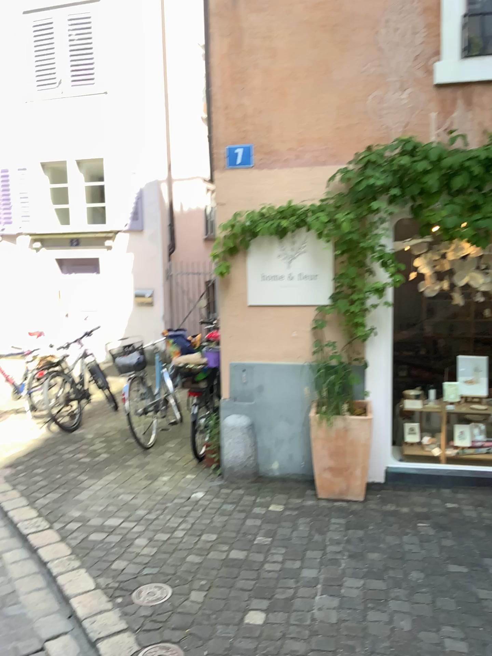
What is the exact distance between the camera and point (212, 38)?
3.95 m

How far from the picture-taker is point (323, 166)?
155 inches

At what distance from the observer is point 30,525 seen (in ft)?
11.5

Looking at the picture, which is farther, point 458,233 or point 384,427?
point 384,427

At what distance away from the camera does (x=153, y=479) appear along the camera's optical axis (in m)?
4.26

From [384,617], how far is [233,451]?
78.9 inches

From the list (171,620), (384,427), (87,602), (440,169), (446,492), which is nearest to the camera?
(171,620)

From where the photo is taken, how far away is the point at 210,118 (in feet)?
13.3

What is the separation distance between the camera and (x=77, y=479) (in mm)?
4262

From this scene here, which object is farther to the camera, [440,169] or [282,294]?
[282,294]

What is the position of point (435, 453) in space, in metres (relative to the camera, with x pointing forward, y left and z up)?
(4.42, -1.52, -1.03)

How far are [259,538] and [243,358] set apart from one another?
1429 millimetres

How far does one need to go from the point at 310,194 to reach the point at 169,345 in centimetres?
171

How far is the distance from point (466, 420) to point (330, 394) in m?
1.36

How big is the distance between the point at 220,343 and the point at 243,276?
1.86ft

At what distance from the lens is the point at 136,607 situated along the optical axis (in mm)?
2525

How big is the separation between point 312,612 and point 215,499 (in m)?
1.50

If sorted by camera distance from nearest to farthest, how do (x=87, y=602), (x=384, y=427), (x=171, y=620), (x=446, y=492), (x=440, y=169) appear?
1. (x=171, y=620)
2. (x=87, y=602)
3. (x=440, y=169)
4. (x=446, y=492)
5. (x=384, y=427)

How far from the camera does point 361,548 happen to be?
3066 millimetres

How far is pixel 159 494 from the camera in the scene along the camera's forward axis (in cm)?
395

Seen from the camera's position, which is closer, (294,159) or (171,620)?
(171,620)

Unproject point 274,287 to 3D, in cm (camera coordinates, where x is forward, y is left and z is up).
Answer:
(411, -20, 29)

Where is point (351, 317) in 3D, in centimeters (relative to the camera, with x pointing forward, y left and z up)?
(396, -75, 6)
